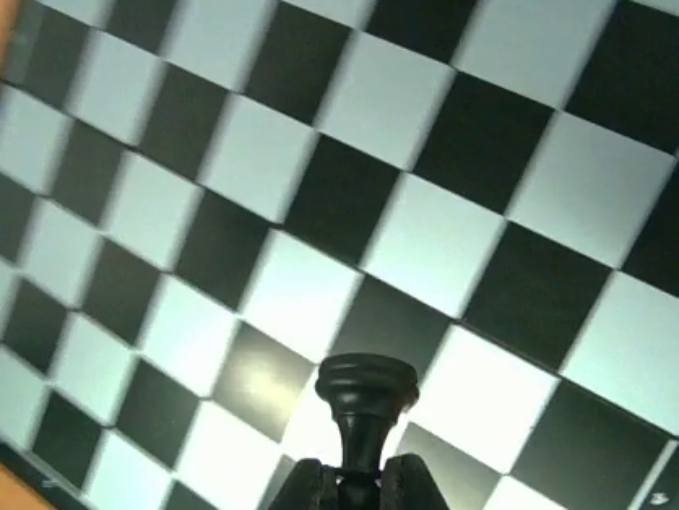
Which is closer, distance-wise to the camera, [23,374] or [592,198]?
[592,198]

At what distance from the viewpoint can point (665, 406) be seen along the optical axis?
16.0cm

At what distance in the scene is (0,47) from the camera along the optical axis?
266mm

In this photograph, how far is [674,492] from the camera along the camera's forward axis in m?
0.161

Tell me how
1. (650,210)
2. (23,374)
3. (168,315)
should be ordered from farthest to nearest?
(23,374), (168,315), (650,210)

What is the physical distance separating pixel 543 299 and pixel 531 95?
0.055 metres

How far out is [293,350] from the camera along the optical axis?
0.201 metres

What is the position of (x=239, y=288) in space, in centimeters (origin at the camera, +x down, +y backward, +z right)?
(1.1, -20.8, -3.2)

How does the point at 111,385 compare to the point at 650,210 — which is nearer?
the point at 650,210

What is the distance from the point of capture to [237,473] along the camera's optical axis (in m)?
0.211

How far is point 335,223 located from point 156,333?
7.7 cm

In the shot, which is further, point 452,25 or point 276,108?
point 276,108

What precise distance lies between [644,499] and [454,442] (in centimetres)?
5.2

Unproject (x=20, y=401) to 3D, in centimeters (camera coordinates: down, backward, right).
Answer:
(5.7, -24.9, -12.5)

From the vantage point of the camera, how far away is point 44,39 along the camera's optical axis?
9.31 inches

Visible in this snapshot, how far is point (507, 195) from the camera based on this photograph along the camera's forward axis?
173 mm

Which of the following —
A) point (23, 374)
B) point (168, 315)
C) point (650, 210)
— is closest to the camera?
point (650, 210)

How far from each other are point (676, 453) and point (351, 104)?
0.428 feet

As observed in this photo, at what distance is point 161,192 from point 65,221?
4.5 cm

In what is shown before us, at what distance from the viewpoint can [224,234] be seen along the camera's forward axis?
8.23 inches

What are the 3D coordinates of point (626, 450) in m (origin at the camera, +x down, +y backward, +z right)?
(0.052, -0.164, 0.076)

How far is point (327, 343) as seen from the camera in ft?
0.643

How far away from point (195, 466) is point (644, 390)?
0.475 feet
